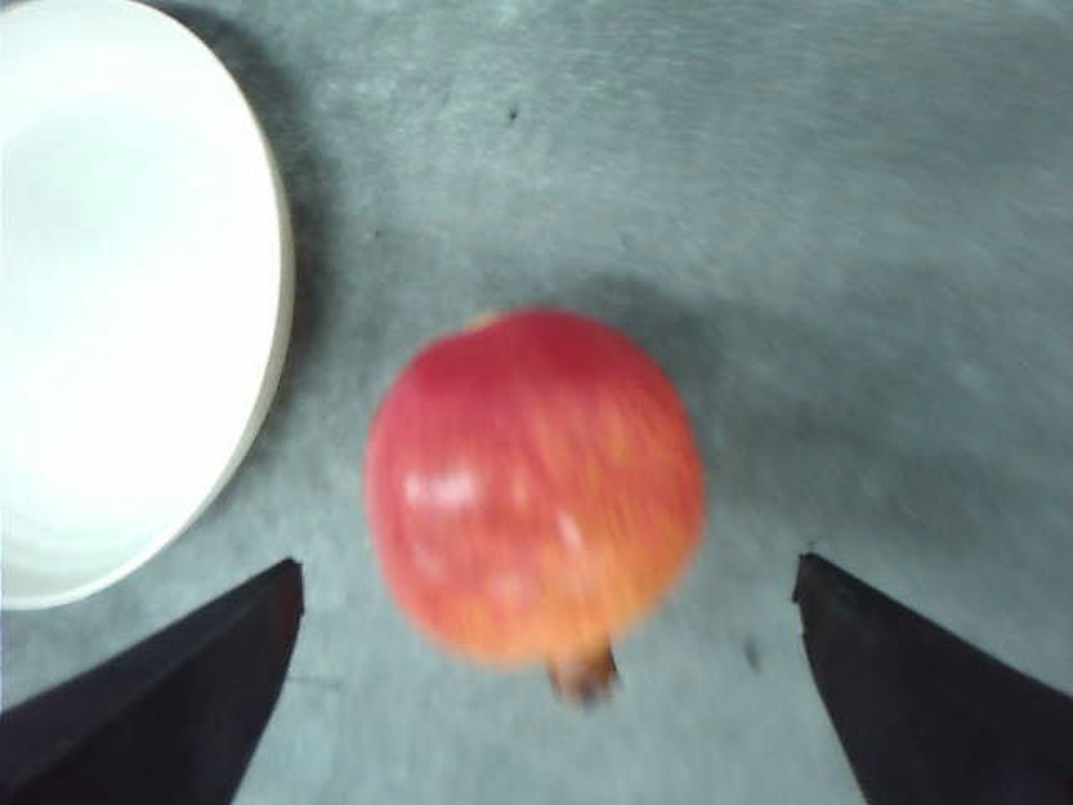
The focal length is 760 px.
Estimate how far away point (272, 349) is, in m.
0.22
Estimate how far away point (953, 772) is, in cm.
8.5
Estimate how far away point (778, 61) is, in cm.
20.8
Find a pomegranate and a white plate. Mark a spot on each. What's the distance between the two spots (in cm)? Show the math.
Pomegranate: at (533, 478), depth ≈ 14.4 cm
White plate: at (146, 269), depth ≈ 26.6 cm
Difference across the image ≈ 15.1 cm
Depth difference = 26.6 − 14.4 = 12.2 cm
Distance = √(difference across the image² + depth difference²) = √(15.1² + 12.2²) = 19.4 cm
